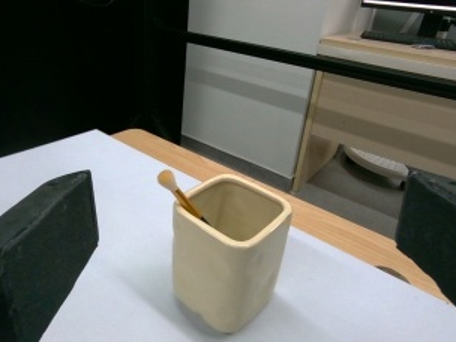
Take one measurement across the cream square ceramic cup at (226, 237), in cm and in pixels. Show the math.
Physical span ≈ 12.9 cm
Opposite edges: (207, 323), (240, 179)
Apparent span = √((240 − 207)² + (323 − 179)²) = 148 px
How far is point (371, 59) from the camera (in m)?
1.191
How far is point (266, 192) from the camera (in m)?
0.289
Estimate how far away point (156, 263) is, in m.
0.347
